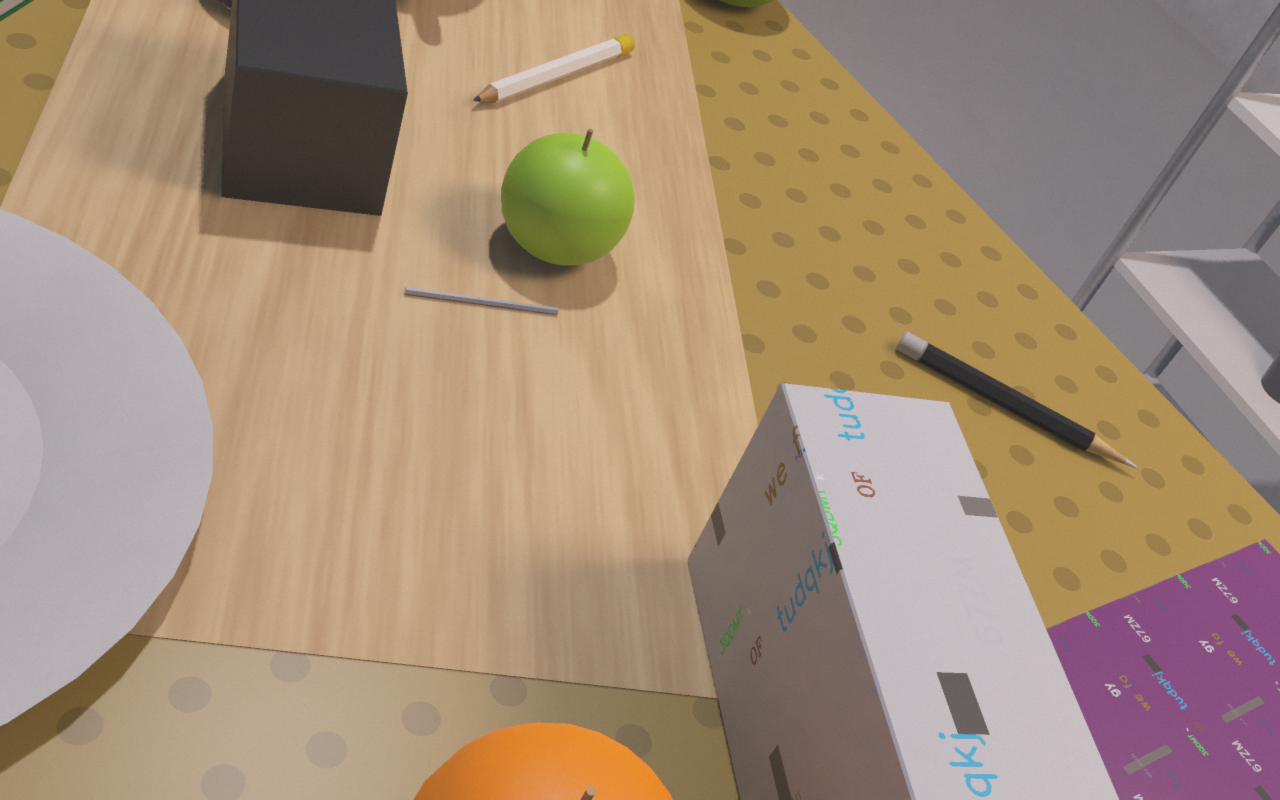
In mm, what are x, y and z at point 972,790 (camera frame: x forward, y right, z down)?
(345, 87, 102)

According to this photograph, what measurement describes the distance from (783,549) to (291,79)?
0.912 ft

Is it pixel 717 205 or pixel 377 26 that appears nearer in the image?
pixel 377 26

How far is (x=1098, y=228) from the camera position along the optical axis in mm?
2526

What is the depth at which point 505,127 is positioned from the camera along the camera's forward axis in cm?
67.0

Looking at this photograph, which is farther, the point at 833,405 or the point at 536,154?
the point at 536,154

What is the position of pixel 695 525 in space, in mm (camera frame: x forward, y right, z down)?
(517, 22, 49)

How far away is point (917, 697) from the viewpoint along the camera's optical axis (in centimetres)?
36.1

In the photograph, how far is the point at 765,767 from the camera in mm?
421

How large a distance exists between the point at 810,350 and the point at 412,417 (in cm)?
20.1

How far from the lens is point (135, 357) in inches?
18.67

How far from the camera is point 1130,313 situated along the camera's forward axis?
2343 millimetres

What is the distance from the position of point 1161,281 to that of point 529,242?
1.140m

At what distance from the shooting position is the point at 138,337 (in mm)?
480

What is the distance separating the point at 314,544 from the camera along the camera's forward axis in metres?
0.456

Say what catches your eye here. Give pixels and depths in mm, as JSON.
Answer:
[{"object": "pencil", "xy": [1007, 397], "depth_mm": 627}]

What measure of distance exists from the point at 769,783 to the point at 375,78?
0.321 metres

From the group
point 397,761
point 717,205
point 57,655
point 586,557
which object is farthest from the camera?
point 717,205
